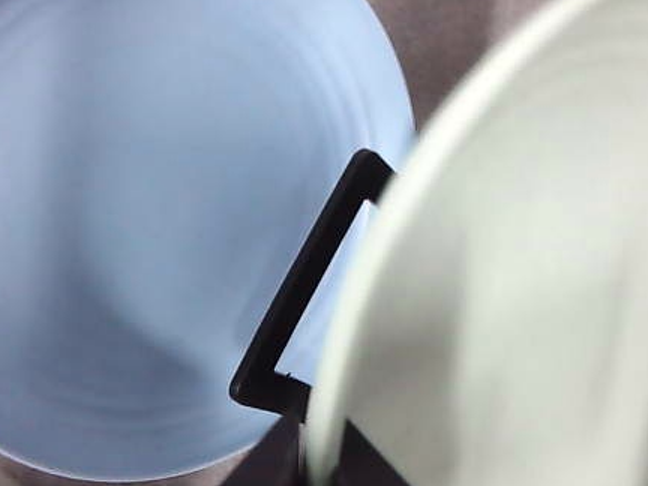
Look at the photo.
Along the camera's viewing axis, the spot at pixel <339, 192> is 25.6 cm out.
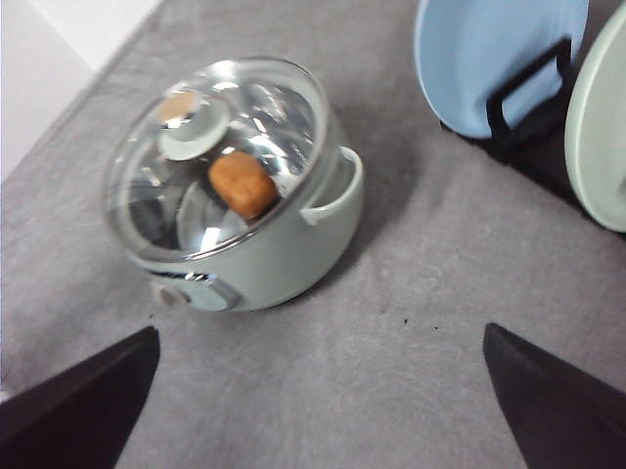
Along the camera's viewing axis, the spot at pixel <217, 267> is 37.0 cm out.
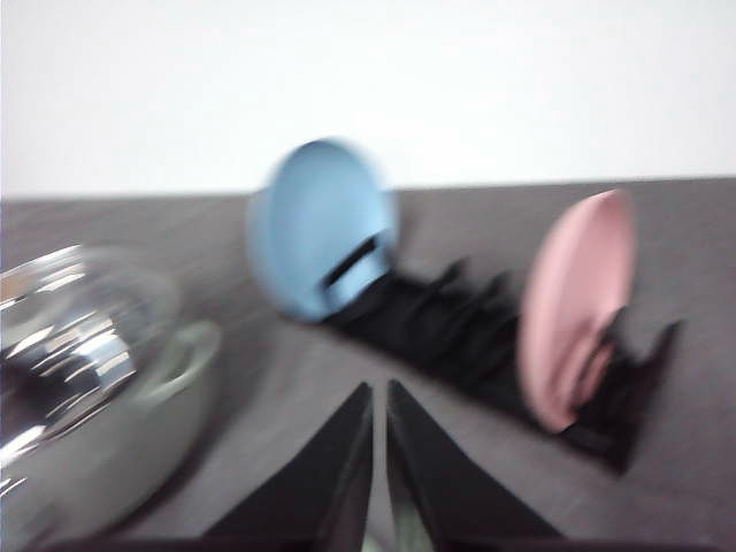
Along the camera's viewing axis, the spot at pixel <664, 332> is 55.6 cm out.
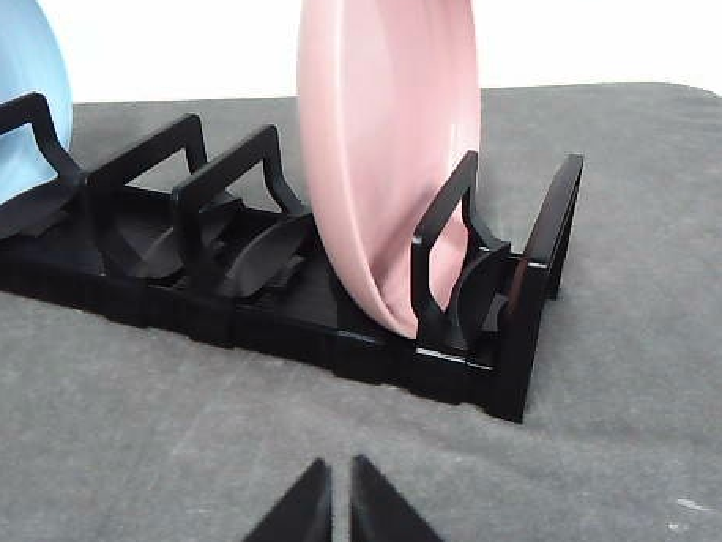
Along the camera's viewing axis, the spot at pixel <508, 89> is 73.4 cm out.
